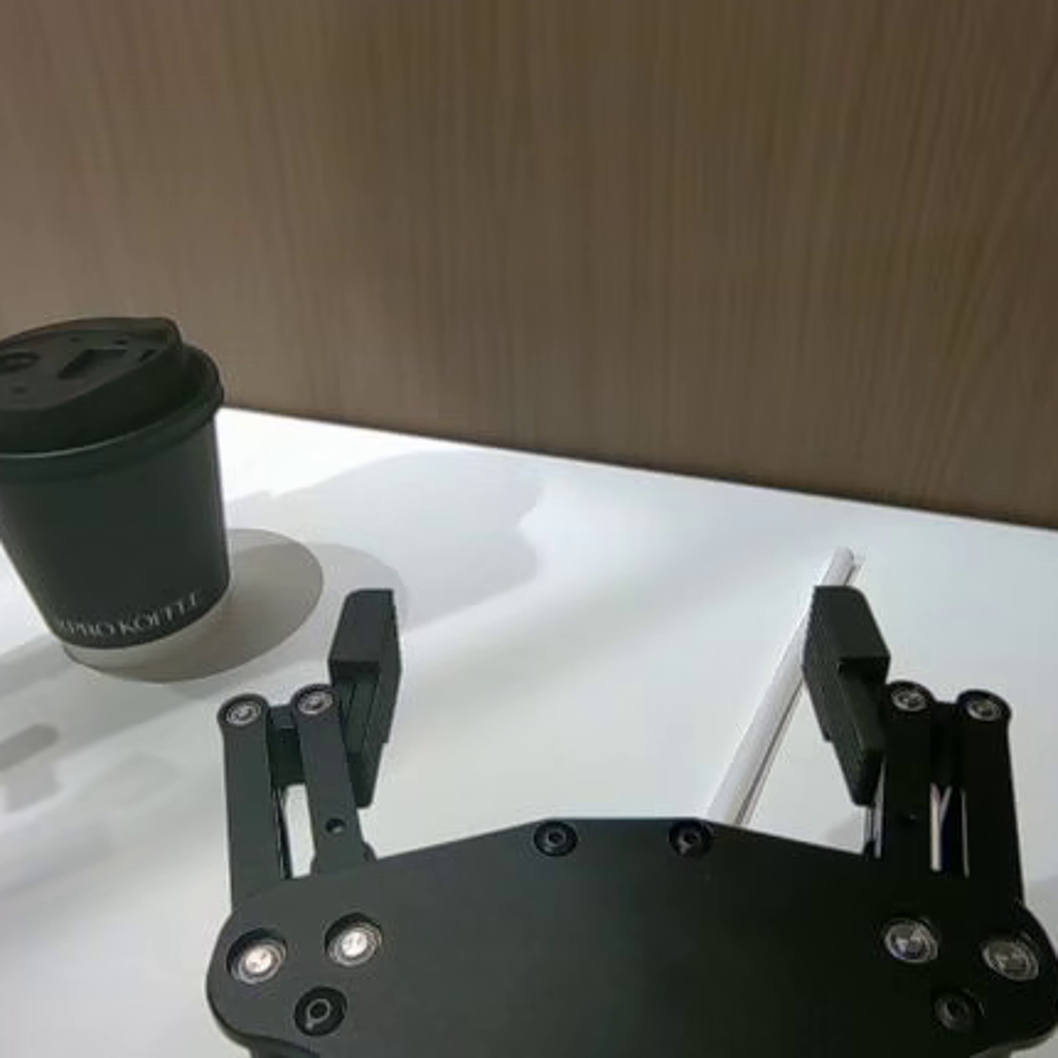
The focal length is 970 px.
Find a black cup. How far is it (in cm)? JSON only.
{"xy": [75, 424], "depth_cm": 29.3}
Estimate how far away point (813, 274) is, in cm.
38.4
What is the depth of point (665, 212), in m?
0.391
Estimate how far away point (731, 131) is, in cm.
36.8
